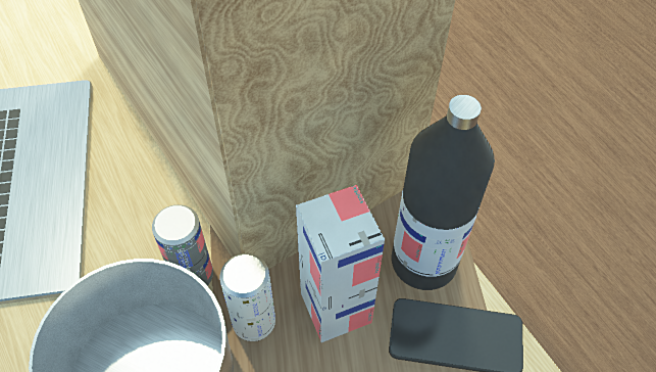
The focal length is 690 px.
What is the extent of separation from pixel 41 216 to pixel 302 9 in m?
0.538

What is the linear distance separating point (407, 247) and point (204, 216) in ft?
0.957

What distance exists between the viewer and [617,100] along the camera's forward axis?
2107 millimetres

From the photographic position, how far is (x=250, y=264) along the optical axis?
754 mm

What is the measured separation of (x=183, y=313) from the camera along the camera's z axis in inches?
33.89

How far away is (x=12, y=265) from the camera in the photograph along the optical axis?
2.909 feet

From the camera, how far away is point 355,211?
69.8 cm

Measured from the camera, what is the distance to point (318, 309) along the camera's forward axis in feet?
2.554

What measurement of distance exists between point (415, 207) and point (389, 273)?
0.176 m

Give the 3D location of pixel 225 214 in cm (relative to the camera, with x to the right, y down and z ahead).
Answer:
(-11.7, 3.2, 79.5)

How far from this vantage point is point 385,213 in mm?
947

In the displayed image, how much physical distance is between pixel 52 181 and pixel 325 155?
42.2 cm

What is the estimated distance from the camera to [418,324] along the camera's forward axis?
2.789 feet

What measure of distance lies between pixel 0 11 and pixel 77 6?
126mm

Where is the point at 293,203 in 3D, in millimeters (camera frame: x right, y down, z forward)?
(-41, 21, 811)

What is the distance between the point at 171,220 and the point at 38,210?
0.260 m

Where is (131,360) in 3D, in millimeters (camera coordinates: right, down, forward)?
(-234, 207, 828)

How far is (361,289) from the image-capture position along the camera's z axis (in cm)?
76.1
